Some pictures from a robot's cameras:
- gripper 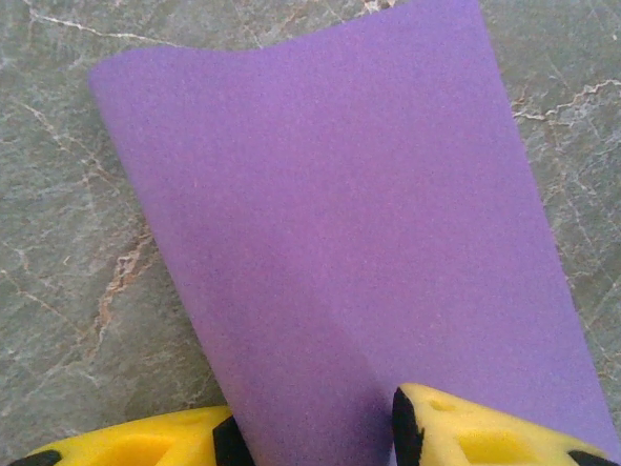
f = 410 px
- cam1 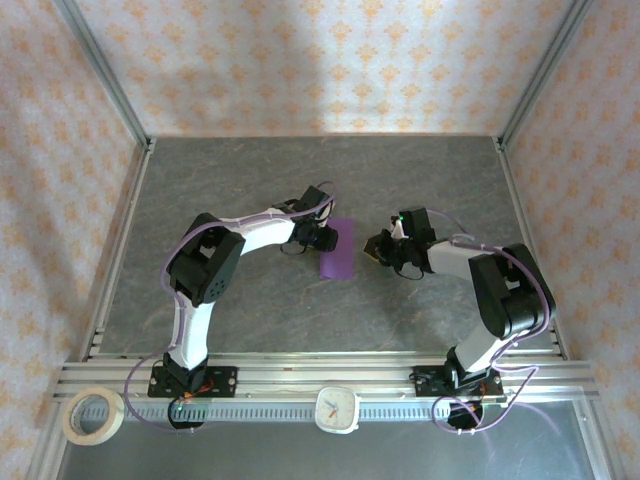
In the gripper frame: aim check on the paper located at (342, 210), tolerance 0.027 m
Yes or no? No
